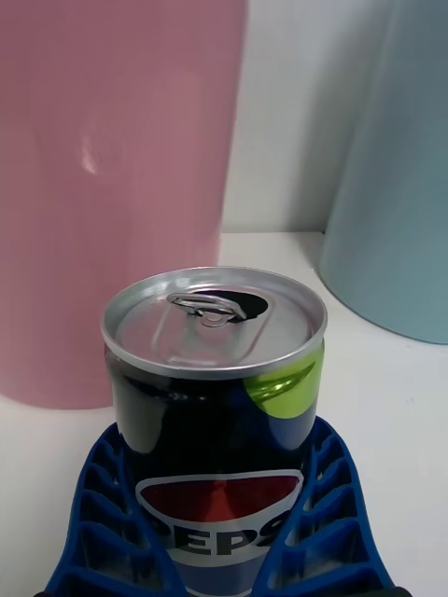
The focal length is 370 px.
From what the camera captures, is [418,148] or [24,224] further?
[418,148]

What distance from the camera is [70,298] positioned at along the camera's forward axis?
0.484ft

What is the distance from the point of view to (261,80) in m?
0.271

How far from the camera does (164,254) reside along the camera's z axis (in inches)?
6.10

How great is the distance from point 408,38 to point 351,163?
0.240 feet

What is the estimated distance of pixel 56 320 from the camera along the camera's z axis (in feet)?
0.503

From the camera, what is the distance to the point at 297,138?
12.00 inches

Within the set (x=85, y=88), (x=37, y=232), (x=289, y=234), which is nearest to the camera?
(x=85, y=88)

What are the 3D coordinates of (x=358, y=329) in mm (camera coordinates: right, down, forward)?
(100, 22, 269)

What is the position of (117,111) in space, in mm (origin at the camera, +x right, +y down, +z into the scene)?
(-32, -58, 111)

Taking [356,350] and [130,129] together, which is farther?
[356,350]

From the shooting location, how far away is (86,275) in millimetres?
143

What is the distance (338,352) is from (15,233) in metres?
0.203

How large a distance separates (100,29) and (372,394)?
8.66 inches

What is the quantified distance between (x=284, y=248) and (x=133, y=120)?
0.240 metres

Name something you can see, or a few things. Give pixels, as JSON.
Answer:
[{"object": "dark Pepsi can", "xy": [217, 411]}]

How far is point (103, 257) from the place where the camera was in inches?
5.52

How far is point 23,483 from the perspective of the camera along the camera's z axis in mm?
163
